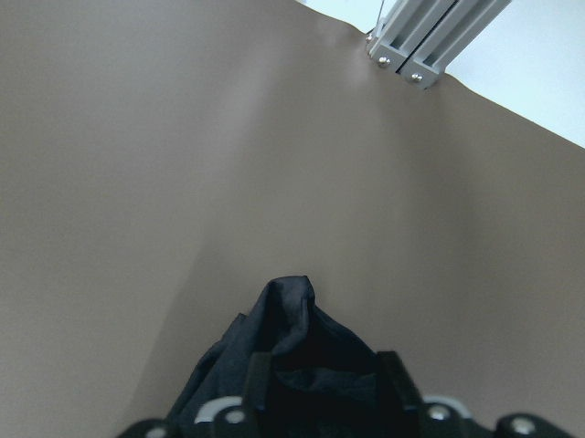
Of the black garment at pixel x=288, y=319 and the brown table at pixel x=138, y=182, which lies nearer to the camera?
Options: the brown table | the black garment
the black garment
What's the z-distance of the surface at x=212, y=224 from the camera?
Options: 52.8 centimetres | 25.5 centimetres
25.5 centimetres
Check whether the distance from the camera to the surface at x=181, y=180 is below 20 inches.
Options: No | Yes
Yes
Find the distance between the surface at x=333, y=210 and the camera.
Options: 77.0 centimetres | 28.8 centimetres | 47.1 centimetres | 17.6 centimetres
28.8 centimetres
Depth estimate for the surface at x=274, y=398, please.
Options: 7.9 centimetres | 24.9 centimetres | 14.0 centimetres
14.0 centimetres
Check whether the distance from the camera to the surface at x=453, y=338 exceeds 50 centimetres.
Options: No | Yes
No
